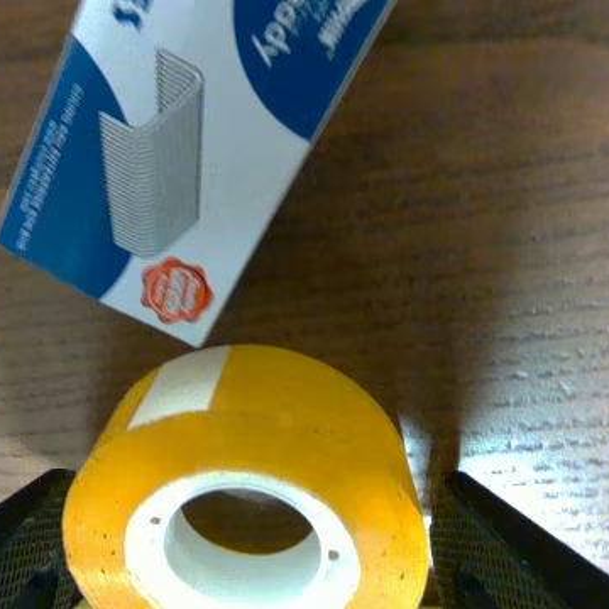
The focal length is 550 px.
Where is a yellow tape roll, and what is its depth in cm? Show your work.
Pixel: (242, 420)
Edge pixels: (76, 477), (410, 477)
Apparent span = 410 - 76 = 334 px
True span ≈ 4.7 cm
Distance from the camera = focal length × true span / apparent span = 550 × 4.7 / 334 = 7.7 cm
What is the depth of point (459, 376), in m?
0.088
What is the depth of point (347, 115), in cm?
7.5
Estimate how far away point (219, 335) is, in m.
0.089
